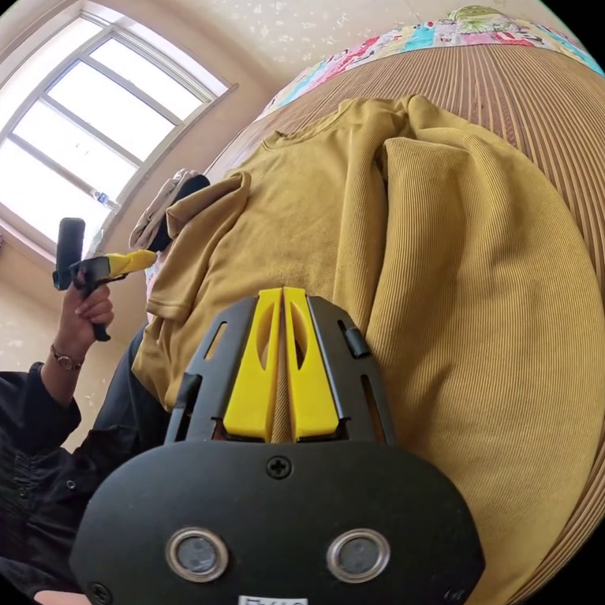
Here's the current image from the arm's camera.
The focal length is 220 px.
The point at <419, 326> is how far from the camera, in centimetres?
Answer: The point at <419, 326> sits about 10.0 centimetres away.
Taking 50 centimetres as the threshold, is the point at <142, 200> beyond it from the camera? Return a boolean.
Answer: True
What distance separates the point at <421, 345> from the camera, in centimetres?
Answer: Around 9.8 centimetres.
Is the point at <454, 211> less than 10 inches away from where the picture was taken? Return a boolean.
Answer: True
